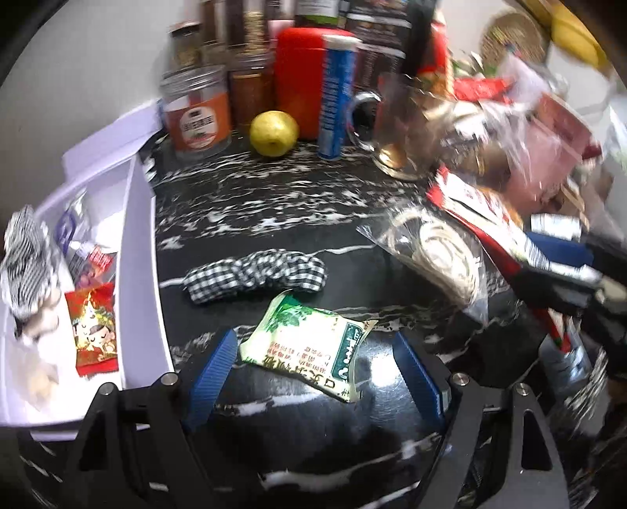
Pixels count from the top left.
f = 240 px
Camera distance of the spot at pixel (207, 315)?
0.151 m.
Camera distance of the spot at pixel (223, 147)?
0.267 m.
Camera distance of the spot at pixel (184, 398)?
0.061 m.
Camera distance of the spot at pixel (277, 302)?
0.145 m.
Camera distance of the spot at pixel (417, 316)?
0.158 m.
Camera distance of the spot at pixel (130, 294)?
0.107 m.
